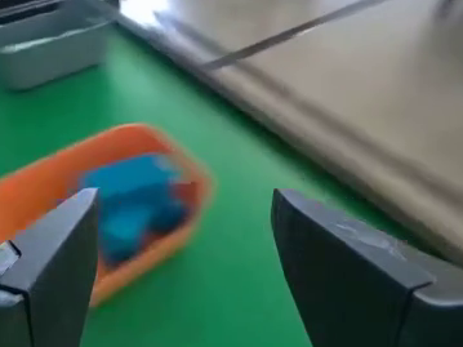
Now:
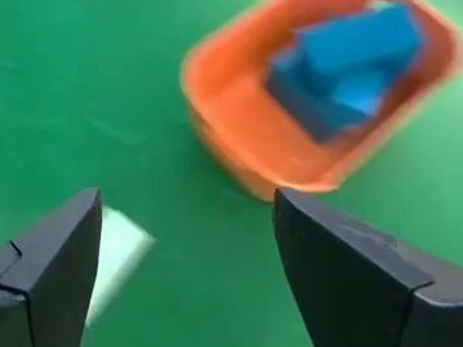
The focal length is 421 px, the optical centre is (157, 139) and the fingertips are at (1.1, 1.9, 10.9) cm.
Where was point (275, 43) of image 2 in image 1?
[63, 185]
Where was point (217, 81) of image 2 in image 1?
[8, 218]
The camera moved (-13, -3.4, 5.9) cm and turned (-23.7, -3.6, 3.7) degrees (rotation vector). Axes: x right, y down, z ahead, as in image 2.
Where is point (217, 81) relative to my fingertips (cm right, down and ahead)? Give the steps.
Same point in image 1: (8, 218)
Lens distortion: small
With the camera's turn undone = (8, 218) rotated by (23.7, 3.6, -3.7) degrees = (36, 50)
Parallax in x = 36 - 217 = -181 px
Pixels from centre = 36 - 157 = -121 px
Depth = (focal length * move right - pixels from centre * move ahead) / parallax = (421 * (-13) - (-121) * 5.9) / (-181) = (-5473 - (-713.9)) / (-181) = -4759.1 / (-181) = 26.3 cm
Right of the camera = (x - centre x) * depth / focal length = (217 - 157) * 26.3 / 421 = 3.7 cm
Down from the camera = (y - centre y) * depth / focal length = (81 - 139) * 26.3 / 421 = -3.6 cm
From the fingertips = (right, down, depth) - fingertips = (3.7, -3.6, 26.3) - (1.1, 1.9, 10.9) = (2.6, -5.5, 15.4) cm
Between the fingers? no
